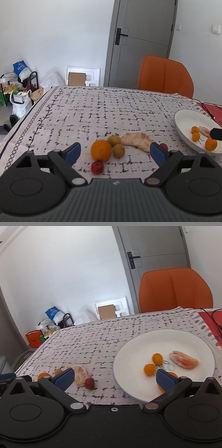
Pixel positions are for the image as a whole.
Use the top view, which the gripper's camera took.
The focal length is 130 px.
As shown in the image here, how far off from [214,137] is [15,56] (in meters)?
2.155

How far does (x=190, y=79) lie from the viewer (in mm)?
788

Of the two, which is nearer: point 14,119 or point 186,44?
point 186,44

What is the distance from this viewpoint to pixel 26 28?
3.865 ft

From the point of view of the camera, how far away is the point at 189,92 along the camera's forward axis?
781 millimetres

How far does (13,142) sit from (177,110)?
0.516m

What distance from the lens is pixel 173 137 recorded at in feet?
0.976

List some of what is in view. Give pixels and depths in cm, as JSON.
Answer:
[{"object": "peeled pomelo segment", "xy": [137, 140], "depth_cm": 26.5}, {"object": "orange chair", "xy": [166, 76], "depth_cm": 80.5}]

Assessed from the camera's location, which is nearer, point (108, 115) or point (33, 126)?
point (33, 126)

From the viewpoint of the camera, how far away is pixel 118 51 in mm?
1496

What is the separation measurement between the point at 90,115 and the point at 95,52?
1380mm

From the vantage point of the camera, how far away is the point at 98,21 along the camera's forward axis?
128.4 centimetres

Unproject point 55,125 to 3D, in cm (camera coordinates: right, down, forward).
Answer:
(-13.6, 3.4, 29.1)

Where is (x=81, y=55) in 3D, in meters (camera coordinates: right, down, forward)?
(-0.379, -0.712, 1.495)

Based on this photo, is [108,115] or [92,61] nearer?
[108,115]

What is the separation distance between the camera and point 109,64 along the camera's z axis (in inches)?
62.06

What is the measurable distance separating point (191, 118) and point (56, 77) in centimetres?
150.8

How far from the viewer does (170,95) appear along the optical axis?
54.9cm
